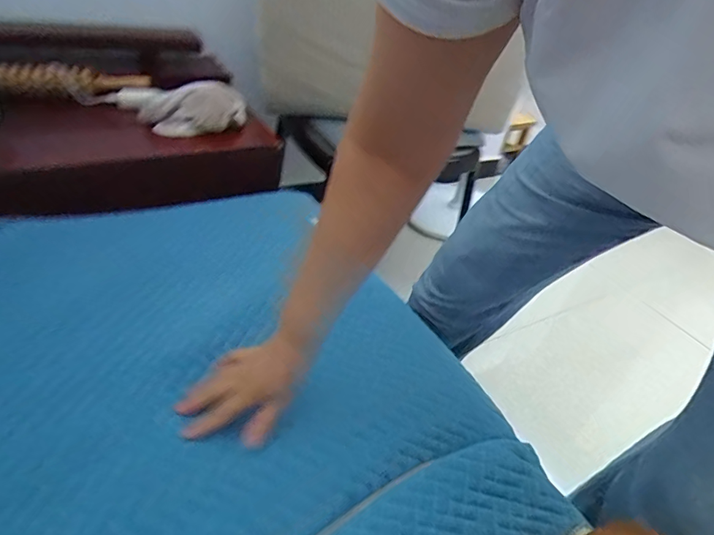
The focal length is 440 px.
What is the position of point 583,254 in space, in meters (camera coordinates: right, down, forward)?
(0.306, -0.018, 0.598)

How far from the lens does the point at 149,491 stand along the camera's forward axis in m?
0.42

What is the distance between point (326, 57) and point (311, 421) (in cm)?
96.8

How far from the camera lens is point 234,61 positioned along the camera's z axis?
1346mm

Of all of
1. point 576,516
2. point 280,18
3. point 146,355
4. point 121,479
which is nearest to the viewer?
point 121,479

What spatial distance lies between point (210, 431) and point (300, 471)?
0.343 ft

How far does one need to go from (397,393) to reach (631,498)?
0.29 meters

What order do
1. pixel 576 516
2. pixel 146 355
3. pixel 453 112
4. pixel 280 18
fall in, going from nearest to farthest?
pixel 453 112, pixel 576 516, pixel 146 355, pixel 280 18

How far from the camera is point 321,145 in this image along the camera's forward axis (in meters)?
1.33

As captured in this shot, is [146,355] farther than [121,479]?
Yes

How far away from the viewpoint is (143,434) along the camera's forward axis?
470 mm

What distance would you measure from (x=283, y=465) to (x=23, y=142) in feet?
2.74

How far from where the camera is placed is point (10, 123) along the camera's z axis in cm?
83.1

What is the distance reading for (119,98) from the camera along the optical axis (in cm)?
101.8

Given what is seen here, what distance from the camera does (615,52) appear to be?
18.5 centimetres

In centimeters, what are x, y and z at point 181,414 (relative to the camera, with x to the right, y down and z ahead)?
(-19.5, 16.4, 49.3)

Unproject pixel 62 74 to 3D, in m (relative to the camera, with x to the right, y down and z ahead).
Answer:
(-0.631, -0.414, 0.952)

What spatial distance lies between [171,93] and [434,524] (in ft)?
3.05

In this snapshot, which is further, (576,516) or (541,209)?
(541,209)

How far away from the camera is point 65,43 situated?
40.51 inches

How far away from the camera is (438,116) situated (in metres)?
0.33

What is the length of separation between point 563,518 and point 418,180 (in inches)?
15.13
